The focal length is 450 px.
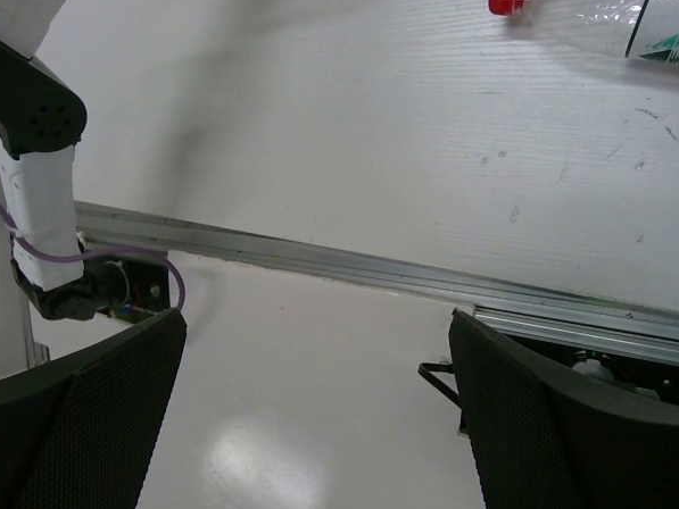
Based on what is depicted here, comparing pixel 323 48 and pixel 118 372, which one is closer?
pixel 118 372

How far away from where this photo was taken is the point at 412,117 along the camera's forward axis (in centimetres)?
40.9

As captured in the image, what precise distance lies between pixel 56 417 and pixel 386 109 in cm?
39.1

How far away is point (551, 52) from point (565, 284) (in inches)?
7.21

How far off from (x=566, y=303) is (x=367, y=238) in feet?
0.618

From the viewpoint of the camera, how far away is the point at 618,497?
2.48 inches

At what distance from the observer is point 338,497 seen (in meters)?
0.517

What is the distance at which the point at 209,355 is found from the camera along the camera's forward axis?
0.590 m

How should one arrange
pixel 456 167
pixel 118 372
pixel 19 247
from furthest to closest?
pixel 19 247, pixel 456 167, pixel 118 372

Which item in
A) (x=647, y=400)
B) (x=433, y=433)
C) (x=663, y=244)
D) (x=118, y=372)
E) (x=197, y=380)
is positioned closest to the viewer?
(x=647, y=400)

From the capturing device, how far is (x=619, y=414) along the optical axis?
0.064m

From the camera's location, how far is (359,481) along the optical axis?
497mm

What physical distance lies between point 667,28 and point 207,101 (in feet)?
1.447

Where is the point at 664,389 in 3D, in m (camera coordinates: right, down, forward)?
(0.248, 0.103, 0.336)

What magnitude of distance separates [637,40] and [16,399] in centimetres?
35.4

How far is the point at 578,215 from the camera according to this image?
1.160 feet

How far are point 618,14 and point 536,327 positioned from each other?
236 mm

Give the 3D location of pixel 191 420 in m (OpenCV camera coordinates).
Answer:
(-0.214, 0.241, 0.631)

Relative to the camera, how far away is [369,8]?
0.415 metres

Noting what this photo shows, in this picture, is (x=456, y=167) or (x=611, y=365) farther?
(x=456, y=167)

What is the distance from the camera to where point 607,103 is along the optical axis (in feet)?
1.094

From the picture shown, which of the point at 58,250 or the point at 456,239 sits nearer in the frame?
the point at 456,239

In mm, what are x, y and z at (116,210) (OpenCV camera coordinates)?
(-328, -64, 650)
